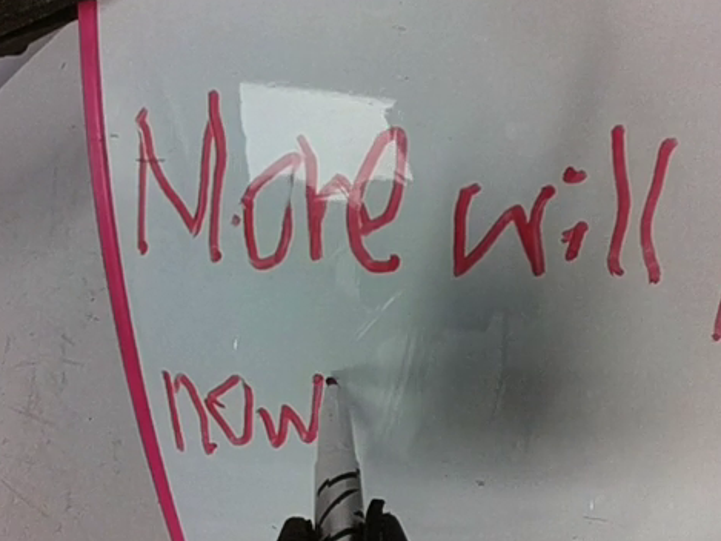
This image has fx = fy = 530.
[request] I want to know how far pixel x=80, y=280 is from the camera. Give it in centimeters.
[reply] Roughly 33.6cm from the viewpoint.
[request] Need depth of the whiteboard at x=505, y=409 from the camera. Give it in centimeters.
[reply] Roughly 14.0cm.
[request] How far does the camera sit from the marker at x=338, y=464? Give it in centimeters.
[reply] The depth is 10.6cm.
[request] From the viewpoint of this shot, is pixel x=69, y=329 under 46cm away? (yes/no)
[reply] Yes.
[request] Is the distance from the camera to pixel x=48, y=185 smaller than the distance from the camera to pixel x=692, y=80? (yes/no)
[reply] No.
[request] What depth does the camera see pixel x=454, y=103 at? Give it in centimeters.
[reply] It's roughly 11.6cm from the lens.
